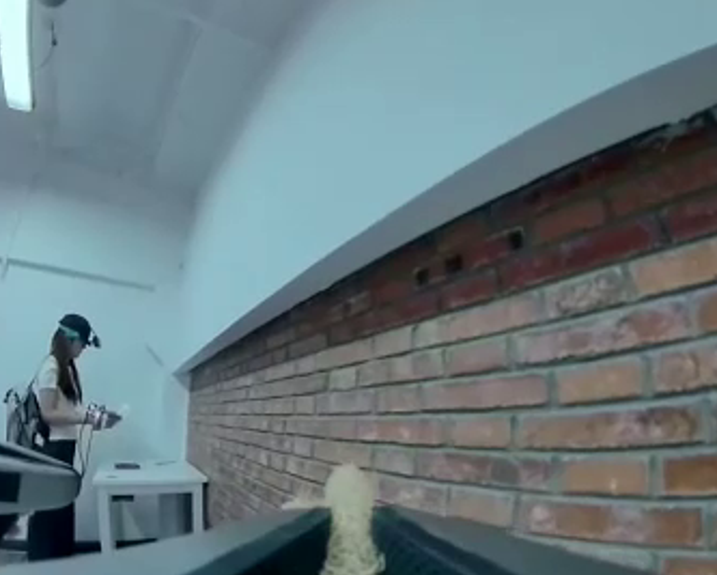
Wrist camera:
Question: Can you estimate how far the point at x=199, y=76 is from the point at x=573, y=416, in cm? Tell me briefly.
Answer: Looks like 243 cm.

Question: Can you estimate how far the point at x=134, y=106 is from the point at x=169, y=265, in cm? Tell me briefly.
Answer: Looks like 125 cm.

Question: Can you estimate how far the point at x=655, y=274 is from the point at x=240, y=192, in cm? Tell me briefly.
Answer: Looks like 146 cm.

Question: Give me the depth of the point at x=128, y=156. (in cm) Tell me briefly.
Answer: Depth: 236 cm.

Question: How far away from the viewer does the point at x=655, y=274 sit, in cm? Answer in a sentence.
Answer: Its depth is about 32 cm.

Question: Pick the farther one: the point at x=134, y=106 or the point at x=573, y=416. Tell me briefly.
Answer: The point at x=134, y=106, by depth.

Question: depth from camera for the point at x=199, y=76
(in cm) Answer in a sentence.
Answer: The point at x=199, y=76 sits about 180 cm away.

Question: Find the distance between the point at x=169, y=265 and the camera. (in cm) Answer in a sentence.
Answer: It's about 251 cm away.

